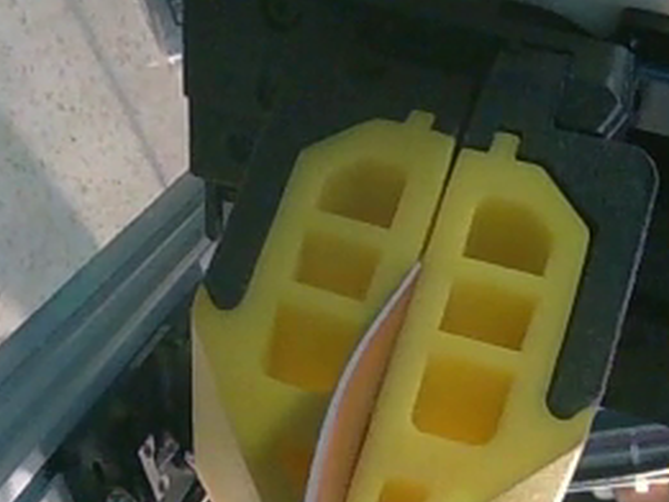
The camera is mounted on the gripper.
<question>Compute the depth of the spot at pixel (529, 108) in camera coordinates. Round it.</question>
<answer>around 14 centimetres</answer>
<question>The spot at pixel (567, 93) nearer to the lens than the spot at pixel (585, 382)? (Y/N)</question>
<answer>N</answer>
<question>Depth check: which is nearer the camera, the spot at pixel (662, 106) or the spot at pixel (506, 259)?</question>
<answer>the spot at pixel (506, 259)</answer>
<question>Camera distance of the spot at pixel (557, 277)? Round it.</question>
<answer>around 13 centimetres</answer>
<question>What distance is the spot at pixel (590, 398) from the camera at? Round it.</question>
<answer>around 12 centimetres</answer>
